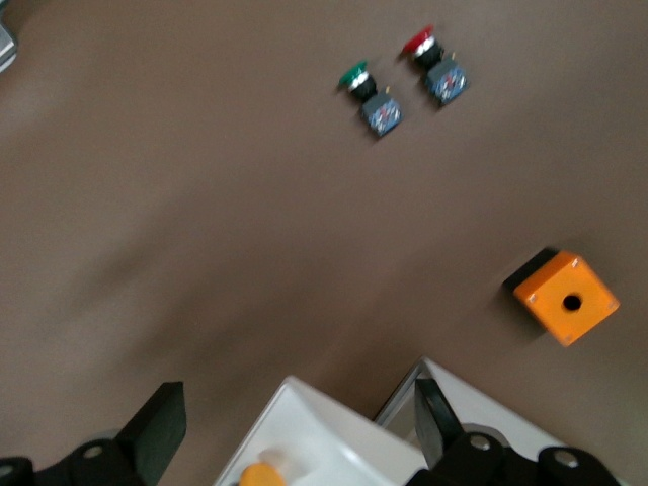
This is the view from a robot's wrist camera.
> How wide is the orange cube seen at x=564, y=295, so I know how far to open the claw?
~7.9 centimetres
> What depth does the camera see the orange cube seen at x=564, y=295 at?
~43.0 centimetres
